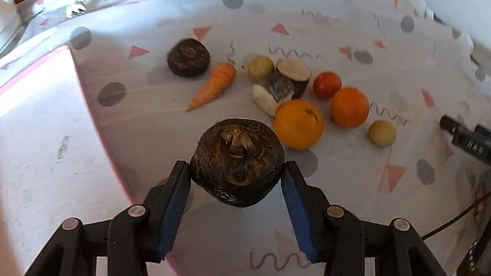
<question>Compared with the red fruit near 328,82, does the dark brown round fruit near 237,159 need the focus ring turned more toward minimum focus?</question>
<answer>yes</answer>
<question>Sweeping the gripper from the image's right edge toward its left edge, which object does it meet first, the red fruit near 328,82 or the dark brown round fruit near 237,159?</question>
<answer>the red fruit</answer>
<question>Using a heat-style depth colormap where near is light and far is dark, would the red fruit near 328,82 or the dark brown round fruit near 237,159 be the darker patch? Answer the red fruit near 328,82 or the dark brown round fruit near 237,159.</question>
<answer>the red fruit</answer>
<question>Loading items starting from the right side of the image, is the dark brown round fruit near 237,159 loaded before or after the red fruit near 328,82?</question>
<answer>after</answer>
